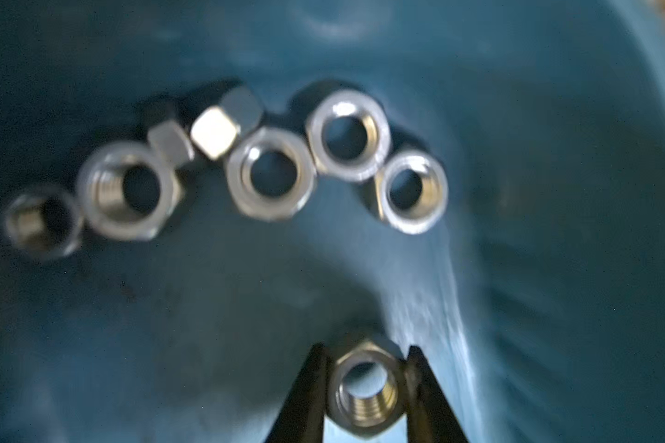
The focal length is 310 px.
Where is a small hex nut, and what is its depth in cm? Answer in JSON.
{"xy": [230, 119], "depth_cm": 8.1}
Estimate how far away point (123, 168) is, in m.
0.08
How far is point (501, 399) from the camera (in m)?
0.11
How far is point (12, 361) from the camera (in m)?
0.08
